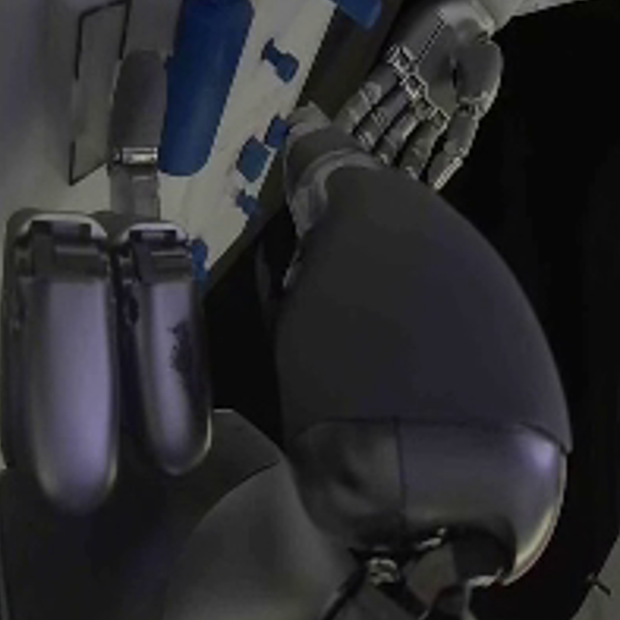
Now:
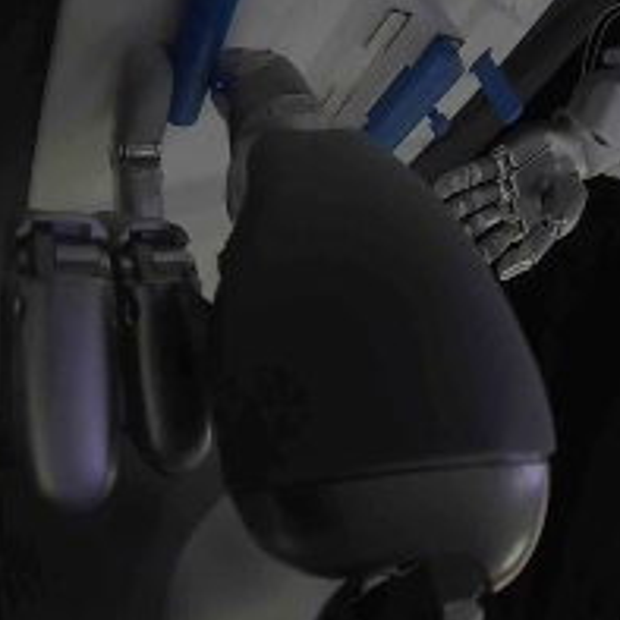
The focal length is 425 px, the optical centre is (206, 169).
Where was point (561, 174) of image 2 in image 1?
[467, 43]
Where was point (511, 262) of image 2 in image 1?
[441, 167]
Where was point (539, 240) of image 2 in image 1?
[463, 129]
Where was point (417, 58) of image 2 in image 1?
[181, 40]
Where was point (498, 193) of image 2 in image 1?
[406, 96]
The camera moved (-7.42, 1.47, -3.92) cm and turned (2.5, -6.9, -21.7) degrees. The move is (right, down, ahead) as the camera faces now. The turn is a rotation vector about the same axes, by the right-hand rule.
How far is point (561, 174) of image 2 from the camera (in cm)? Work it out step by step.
Same point in image 1: (467, 43)
Lens distortion: too large to triangulate
Depth: about 34.5 cm
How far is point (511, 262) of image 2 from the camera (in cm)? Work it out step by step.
Same point in image 1: (441, 167)
Lens distortion: too large to triangulate
Depth: about 34.8 cm
